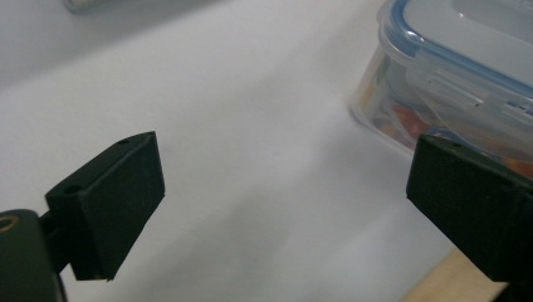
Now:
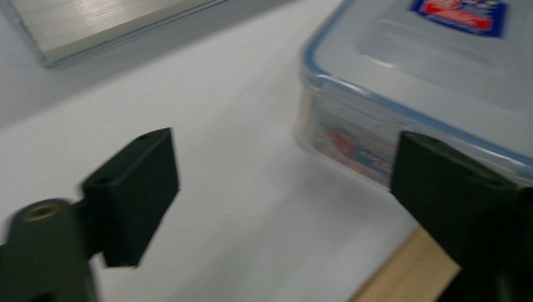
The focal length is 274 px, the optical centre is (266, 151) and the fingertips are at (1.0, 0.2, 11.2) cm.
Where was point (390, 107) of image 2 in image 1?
[501, 84]
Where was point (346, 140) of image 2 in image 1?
[420, 118]
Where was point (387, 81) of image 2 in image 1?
[491, 48]
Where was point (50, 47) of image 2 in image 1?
out of view
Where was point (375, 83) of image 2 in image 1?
[479, 51]
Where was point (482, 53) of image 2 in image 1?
out of view
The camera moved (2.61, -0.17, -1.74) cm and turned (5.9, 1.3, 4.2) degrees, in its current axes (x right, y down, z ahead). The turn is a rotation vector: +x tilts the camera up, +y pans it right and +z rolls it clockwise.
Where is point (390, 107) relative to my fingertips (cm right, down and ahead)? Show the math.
Match in image 1: (501, 84)
Lens distortion: small
Corrected for the turn = (501, 84) rotated by (-5.9, -1.3, -4.2) degrees = (481, 98)
Parallax in x = 481 − 390 = 91 px
Pixels from centre = 481 − 266 = 215 px
Depth = (focal length × move right − pixels from centre × move ahead) ÷ parallax = (274 × 2.61 − 215 × (-1.74)) ÷ 91 = (715.14 − (-374.1)) ÷ 91 = 1089.24 ÷ 91 = 12.0 cm
Right of the camera = (x − centre x) × depth ÷ focal length = (390 − 266) × 12.0 ÷ 274 = 5.4 cm
Down from the camera = (y − centre y) × depth ÷ focal length = (107 − 151) × 12.0 ÷ 274 = -1.9 cm
Offset = (right, down, depth) − fingertips = (5.4, -1.9, 12.0) − (1.0, 0.2, 11.2) = (4.4, -2.1, 0.8) cm
Is that point where the fingertips would close? maybe
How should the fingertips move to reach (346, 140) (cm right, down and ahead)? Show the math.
Match in image 1: (420, 118)
Lens distortion: small
Corrected for the turn = (420, 118) rotated by (-5.9, -1.3, -4.2) degrees = (409, 136)
Parallax in x = 409 − 346 = 63 px
Pixels from centre = 409 − 266 = 143 px
Depth = (focal length × move right − pixels from centre × move ahead) ÷ parallax = (274 × 2.61 − 143 × (-1.74)) ÷ 63 = (715.14 − (-248.82)) ÷ 63 = 963.96 ÷ 63 = 15.3 cm
Right of the camera = (x − centre x) × depth ÷ focal length = (346 − 266) × 15.3 ÷ 274 = 4.5 cm
Down from the camera = (y − centre y) × depth ÷ focal length = (140 − 151) × 15.3 ÷ 274 = -0.6 cm
Offset = (right, down, depth) − fingertips = (4.5, -0.6, 15.3) − (1.0, 0.2, 11.2) = (3.5, -0.8, 4.1) cm
Is that point where the fingertips would close? no
